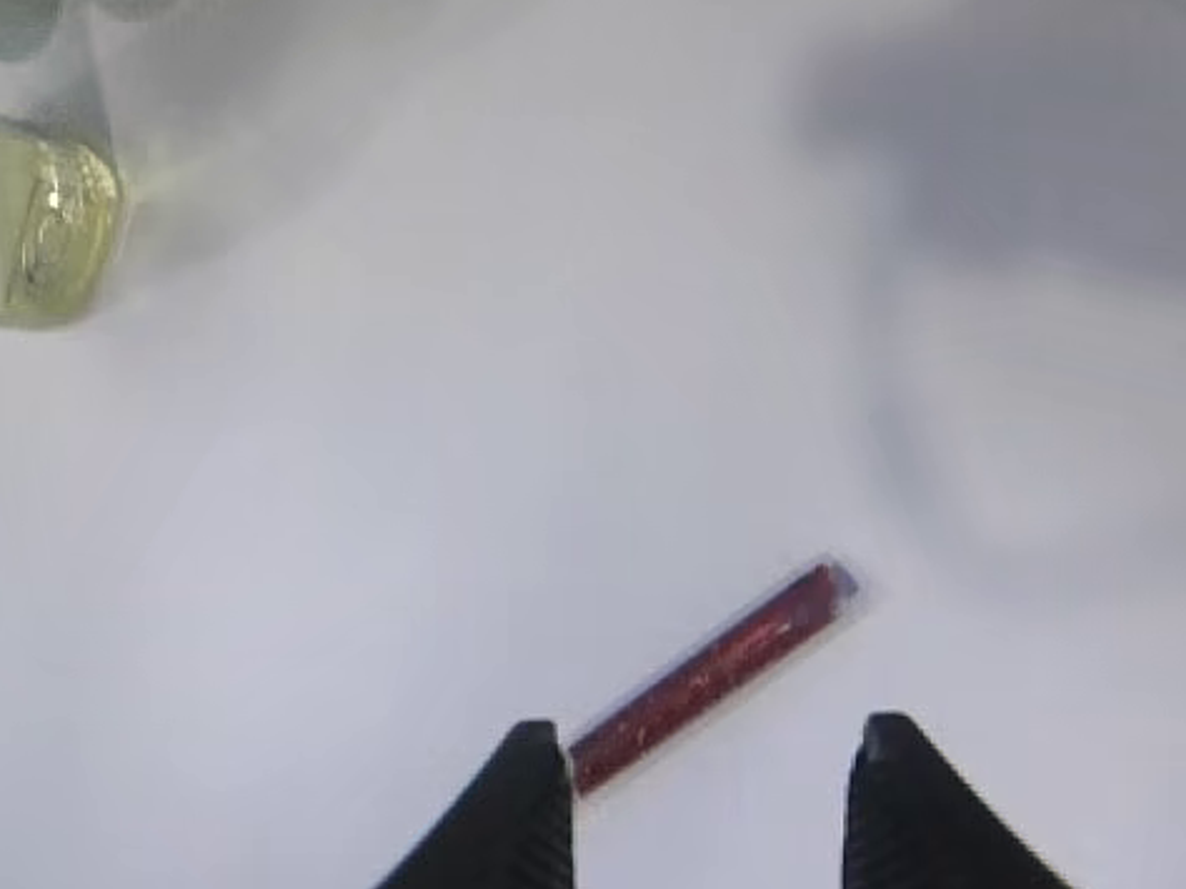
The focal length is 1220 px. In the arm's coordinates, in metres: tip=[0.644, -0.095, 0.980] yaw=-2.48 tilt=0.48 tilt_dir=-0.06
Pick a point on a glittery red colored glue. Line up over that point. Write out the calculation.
Glittery red colored glue: at (714, 674)
Where the gripper would land: (967, 516)
Gap right in the picture ≈ -0.060 m
Gap up in the picture ≈ -0.041 m
Picture right, in the arm's axes = (cos(yaw), sin(yaw)) = (cos(-2.48), sin(-2.48)) = (-0.789, -0.614)
Picture up, in the arm's axes = (-sin(yaw), cos(yaw)) = (0.614, -0.789)
Move = gap right × picture right + gap up × picture up = -0.060 × (-0.789, -0.614) + (-0.041) × (0.614, -0.789) = (0.022, 0.069) m
New position = tip + move = (0.644, -0.095) + (0.022, 0.069) = (0.666, -0.026) m
Distance to move = √(0.022² + 0.069²) = 0.072 m
Lined up already (within 0.02 m)? 0.072 ≥ 0.02, so no
